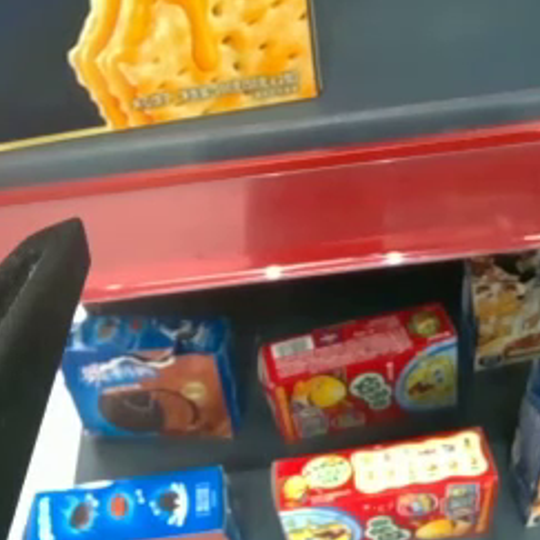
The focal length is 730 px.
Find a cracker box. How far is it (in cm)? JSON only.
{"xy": [378, 496], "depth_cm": 46.3}
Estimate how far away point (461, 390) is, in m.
0.586
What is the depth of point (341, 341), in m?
0.535
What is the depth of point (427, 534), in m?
0.503
